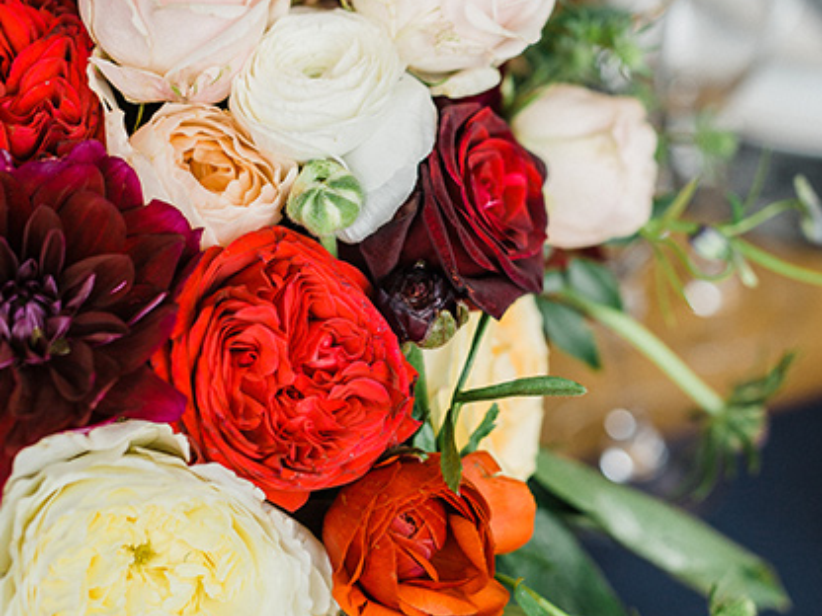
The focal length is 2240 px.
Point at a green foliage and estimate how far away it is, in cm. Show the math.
Pixel: (660, 534)
Endpoints: (538, 464), (789, 603)
Size in the image = sqrt((789 - 538)^2 + (603 - 464)^2) = 287 px
Physical size ≈ 7.8 cm
Depth = focal length * physical size / size in the image = 2240 * 7.8 / 287 = 60.9 cm
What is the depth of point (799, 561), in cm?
69.8
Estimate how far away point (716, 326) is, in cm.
82.1
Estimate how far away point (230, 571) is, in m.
0.42
